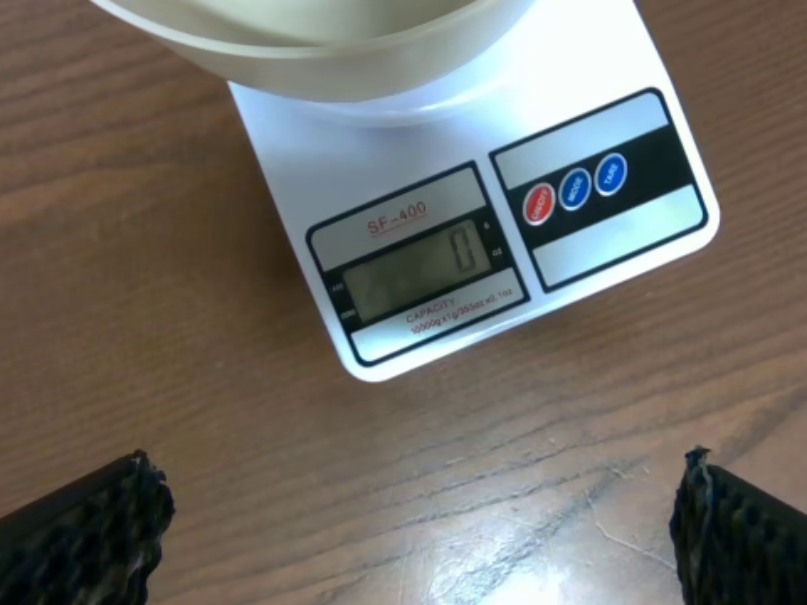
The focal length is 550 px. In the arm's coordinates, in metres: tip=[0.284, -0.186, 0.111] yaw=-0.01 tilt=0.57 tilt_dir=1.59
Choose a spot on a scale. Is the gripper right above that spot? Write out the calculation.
Scale: pixel (490, 192)
Where the gripper would land: (427, 423)
Offset right in the image ≈ 0.022 m
Offset up in the image ≈ 0.085 m
Image right, in the arm's axes = (cos(yaw), sin(yaw)) = (cos(-0.01), sin(-0.01)) = (1.000, -0.010)
Image up, in the arm's axes = (-sin(yaw), cos(yaw)) = (0.010, 1.000)
Move = offset right · image right + offset up · image up = 0.022 · (1.000, -0.010) + 0.085 · (0.010, 1.000) = (0.023, 0.085) m
Target = tip + move = (0.284, -0.186) + (0.023, 0.085) = (0.307, -0.101) m
Distance to move = √(0.023² + 0.085²) = 0.088 m
Lined up (within 0.02 m)? 0.088 ≥ 0.02, so no
